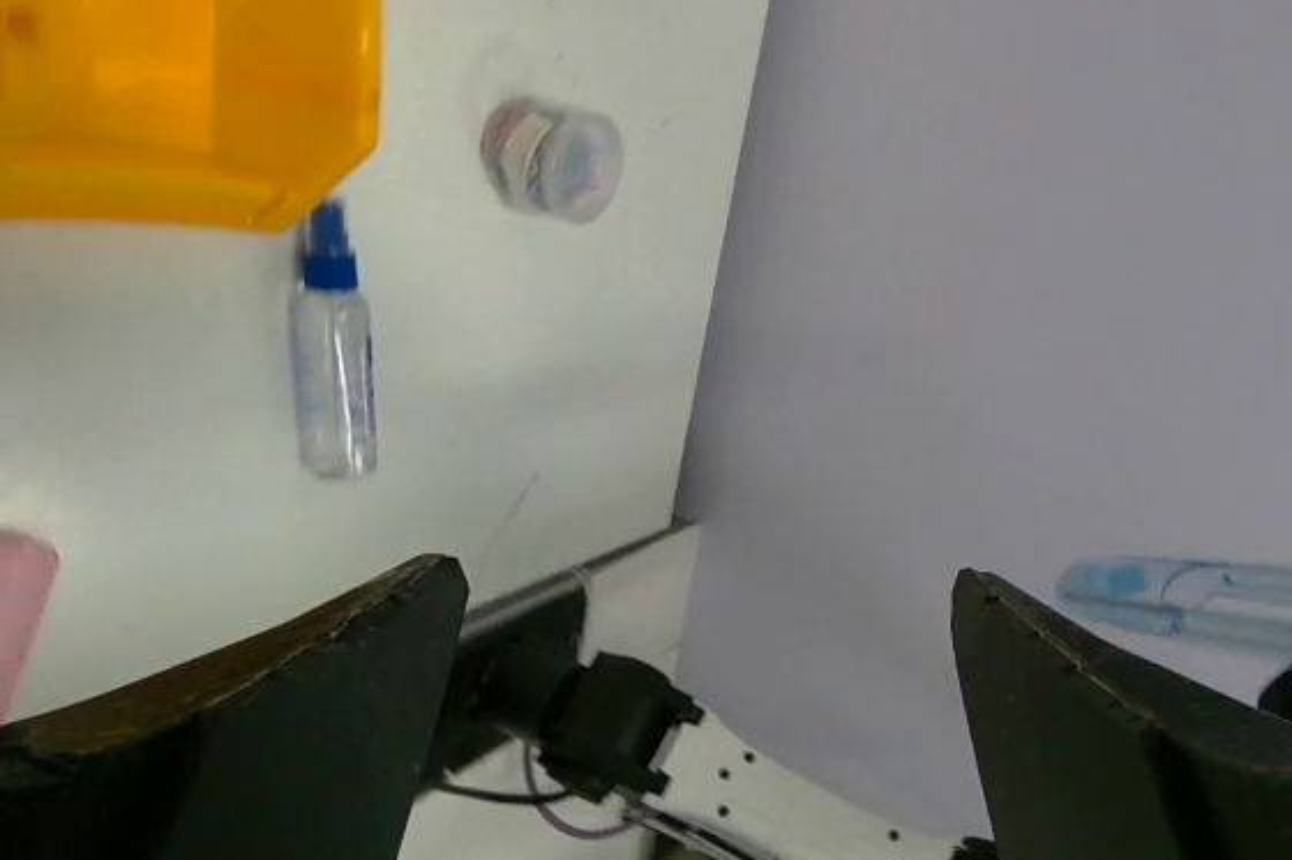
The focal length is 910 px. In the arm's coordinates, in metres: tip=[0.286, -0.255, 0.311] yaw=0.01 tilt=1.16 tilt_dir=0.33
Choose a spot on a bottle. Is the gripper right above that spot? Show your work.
Bottle: pixel (331, 310)
Spot straight below the gripper: left of the image
Gap right in the image ≈ 0.159 m
Gap up in the image ≈ -0.063 m
Image right, in the arm's axes = (cos(yaw), sin(yaw)) = (cos(0.01), sin(0.01)) = (1.000, 0.010)
Image up, in the arm's axes = (-sin(yaw), cos(yaw)) = (-0.010, 1.000)
Move = gap right × image right + gap up × image up = 0.159 × (1.000, 0.010) + (-0.063) × (-0.010, 1.000) = (0.160, -0.061) m
Target = tip + move = (0.286, -0.255) + (0.160, -0.061) = (0.446, -0.316) m
Length of the move = √(0.160² + (-0.061)²) = 0.171 m
Lined up (within 0.02 m)? 0.171 ≥ 0.02, so no
